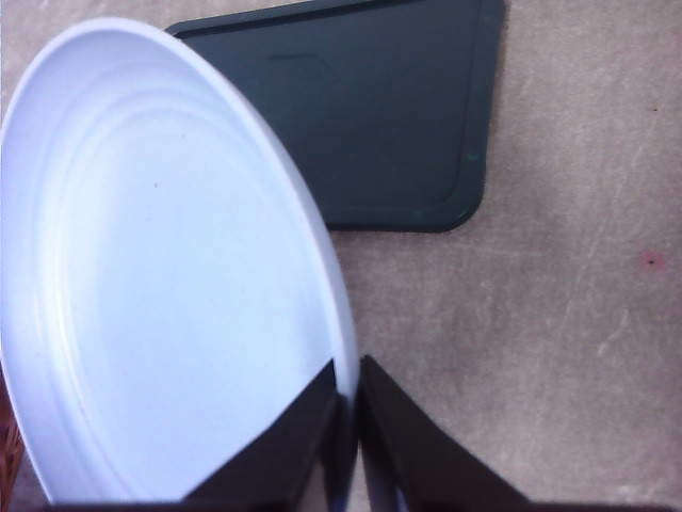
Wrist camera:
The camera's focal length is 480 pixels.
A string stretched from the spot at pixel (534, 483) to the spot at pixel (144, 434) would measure sixteen centimetres.
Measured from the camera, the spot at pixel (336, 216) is twenty-seven centimetres away.
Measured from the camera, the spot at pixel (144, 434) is nineteen centimetres away.
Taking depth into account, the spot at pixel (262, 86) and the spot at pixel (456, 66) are thirteen centimetres apart.
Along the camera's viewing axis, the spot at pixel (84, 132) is eighteen centimetres out.
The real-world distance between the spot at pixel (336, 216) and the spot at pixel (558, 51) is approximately fifteen centimetres.
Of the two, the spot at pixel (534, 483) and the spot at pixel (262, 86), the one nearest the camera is the spot at pixel (534, 483).
